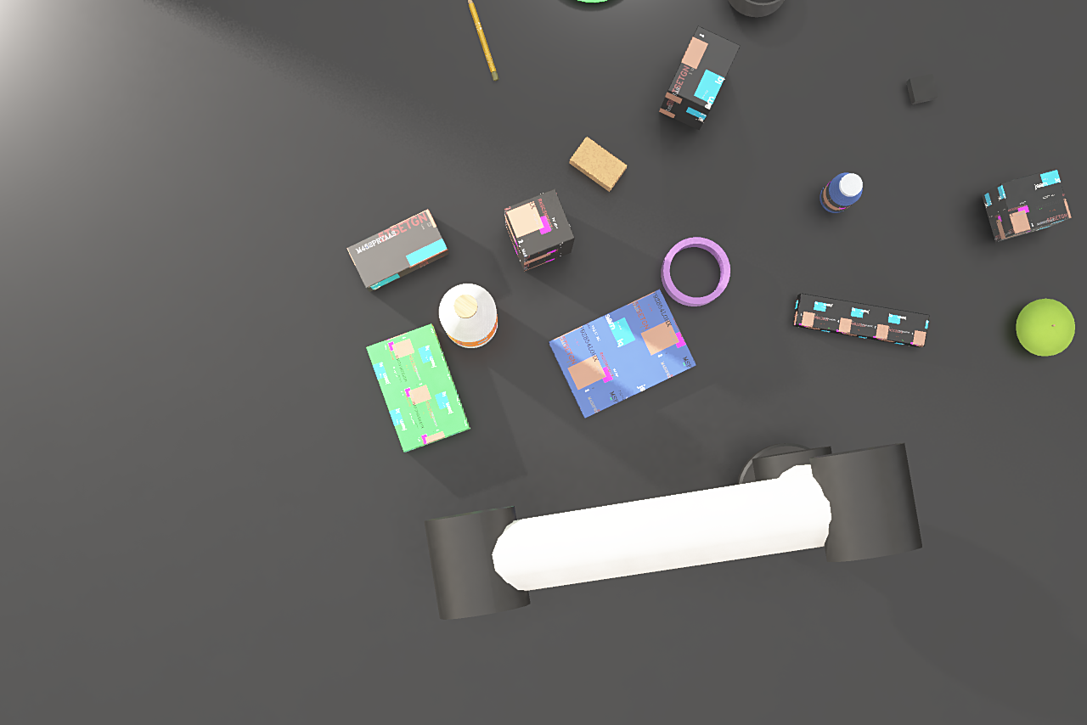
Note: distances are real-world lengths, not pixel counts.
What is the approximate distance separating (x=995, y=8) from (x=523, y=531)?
44.21 inches

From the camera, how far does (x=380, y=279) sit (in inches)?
110.62

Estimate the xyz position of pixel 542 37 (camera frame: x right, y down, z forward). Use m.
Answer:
(-0.002, -0.464, 2.898)

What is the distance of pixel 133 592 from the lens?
9.370ft

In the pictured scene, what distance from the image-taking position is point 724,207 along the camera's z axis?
2890 millimetres

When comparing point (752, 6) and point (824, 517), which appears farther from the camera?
point (752, 6)

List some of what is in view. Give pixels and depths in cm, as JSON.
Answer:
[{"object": "box", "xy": [598, 164], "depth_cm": 285.3}]

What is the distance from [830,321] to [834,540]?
26.36 inches

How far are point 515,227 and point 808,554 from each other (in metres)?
0.64

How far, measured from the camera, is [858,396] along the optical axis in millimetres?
2881

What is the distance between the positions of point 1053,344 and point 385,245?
93.6 cm

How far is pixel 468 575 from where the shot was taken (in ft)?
7.67

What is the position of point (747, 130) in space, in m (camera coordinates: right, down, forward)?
(0.291, -0.331, 2.896)

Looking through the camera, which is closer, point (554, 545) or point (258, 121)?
point (554, 545)

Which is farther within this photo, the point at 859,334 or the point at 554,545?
the point at 859,334

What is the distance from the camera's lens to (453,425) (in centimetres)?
281.0

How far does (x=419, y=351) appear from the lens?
9.232ft

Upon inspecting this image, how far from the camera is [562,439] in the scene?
113.10 inches
